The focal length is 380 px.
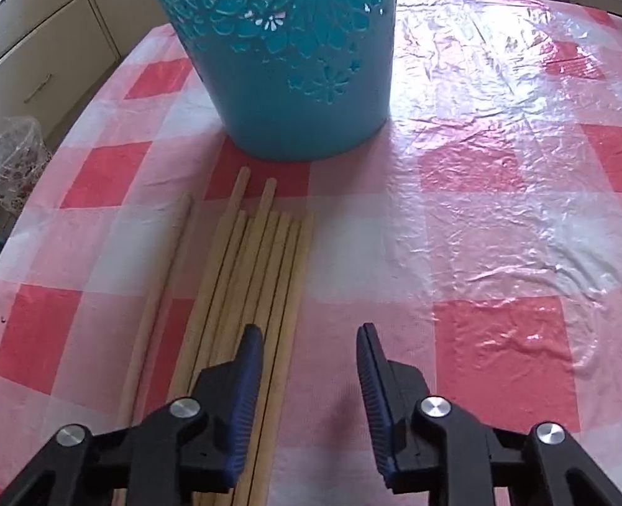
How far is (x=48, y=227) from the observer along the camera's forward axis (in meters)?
0.202

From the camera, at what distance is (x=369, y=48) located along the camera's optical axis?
153mm

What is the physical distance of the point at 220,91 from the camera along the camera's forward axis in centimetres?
16.8

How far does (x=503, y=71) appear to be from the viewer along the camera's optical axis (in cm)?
22.2

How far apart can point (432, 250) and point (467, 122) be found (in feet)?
0.305

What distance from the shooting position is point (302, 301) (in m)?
0.152

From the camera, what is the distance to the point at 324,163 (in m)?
0.195

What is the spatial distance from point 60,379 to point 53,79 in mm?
1272

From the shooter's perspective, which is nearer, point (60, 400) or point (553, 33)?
point (60, 400)

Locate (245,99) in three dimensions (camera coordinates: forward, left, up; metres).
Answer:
(0.166, 0.031, 0.071)

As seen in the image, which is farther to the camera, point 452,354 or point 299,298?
point 299,298

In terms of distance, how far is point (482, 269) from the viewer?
0.481 feet

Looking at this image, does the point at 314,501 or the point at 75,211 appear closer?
the point at 314,501

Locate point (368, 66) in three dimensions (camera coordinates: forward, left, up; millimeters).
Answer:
(161, -27, 86)

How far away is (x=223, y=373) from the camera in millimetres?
96

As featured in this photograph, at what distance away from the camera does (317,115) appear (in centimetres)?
17.2

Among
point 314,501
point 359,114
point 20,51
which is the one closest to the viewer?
point 314,501

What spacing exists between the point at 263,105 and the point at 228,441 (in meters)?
0.143

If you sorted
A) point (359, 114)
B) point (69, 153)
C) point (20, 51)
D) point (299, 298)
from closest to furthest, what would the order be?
point (299, 298), point (359, 114), point (69, 153), point (20, 51)

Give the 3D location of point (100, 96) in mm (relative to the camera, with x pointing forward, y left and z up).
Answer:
(274, 183, 135)

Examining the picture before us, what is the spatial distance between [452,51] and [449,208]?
0.155 m

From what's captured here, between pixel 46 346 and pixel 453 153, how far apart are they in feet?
0.761
